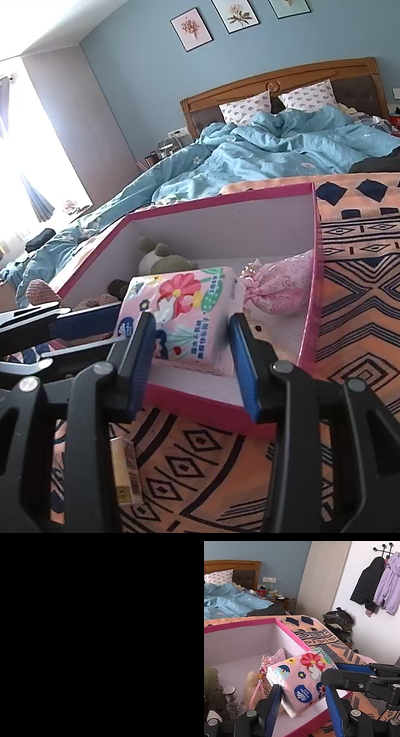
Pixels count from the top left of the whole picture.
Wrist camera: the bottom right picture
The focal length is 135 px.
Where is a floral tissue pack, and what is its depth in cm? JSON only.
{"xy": [303, 681], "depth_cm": 12.6}
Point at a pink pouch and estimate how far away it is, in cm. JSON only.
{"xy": [279, 654], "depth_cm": 26.2}
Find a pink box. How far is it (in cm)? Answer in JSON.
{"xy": [216, 629], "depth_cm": 22.5}
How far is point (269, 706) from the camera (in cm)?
8.6
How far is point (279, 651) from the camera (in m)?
0.28
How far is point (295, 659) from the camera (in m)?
0.14
